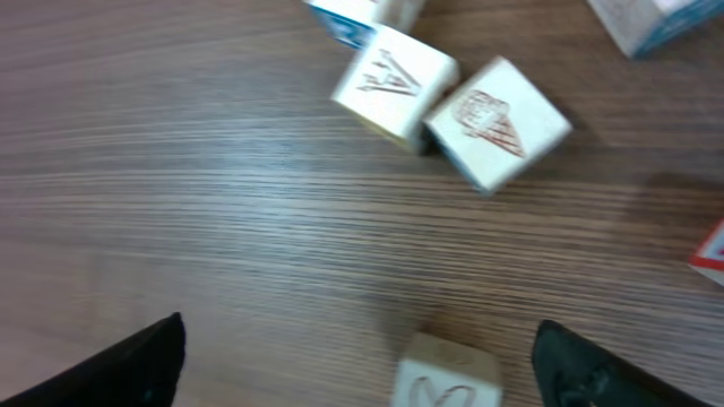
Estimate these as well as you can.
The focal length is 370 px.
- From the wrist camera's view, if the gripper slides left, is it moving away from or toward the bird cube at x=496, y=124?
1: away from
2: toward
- 1
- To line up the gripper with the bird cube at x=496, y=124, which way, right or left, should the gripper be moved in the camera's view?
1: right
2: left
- 1
